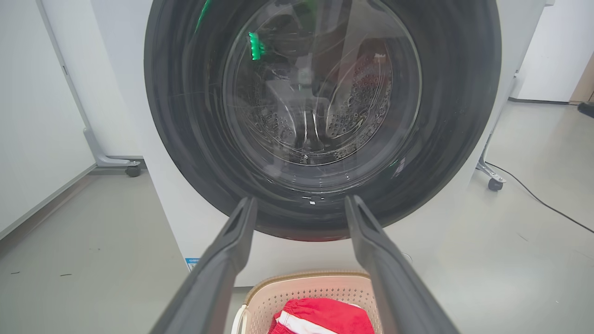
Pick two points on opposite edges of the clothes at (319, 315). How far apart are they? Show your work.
True span: about 16.6 cm
Edge pixels: (273, 315), (368, 315)
Apparent span = 368 - 273 = 95 px
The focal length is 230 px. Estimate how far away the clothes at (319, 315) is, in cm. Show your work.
Distance = focal length * true span / apparent span = 230 * 16.6 / 95 = 40.2 cm
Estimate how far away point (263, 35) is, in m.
0.29
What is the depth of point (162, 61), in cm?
26.6
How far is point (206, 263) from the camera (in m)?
0.07
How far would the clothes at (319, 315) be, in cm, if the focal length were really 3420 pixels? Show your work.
Distance = focal length * true span / apparent span = 3420 * 16.6 / 95 = 597.6 cm
